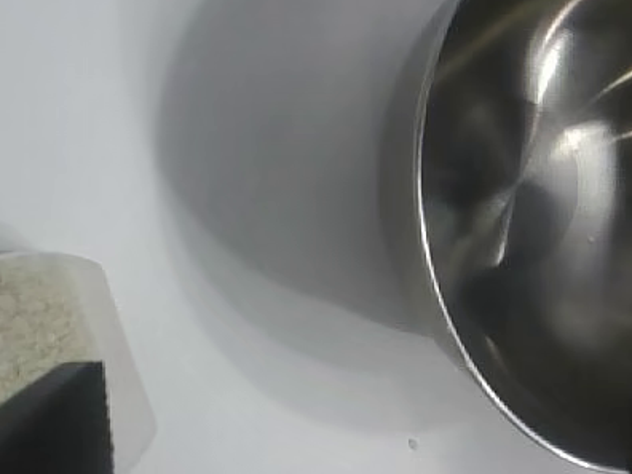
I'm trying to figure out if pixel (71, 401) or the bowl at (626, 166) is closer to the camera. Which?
Pixel (71, 401)

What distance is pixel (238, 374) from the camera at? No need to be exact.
33 centimeters

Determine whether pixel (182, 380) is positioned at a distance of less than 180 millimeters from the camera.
Nope

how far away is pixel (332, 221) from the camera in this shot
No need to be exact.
34 centimeters

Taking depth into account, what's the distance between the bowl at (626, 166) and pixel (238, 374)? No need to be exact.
19 centimeters

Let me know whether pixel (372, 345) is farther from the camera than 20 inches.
Nope

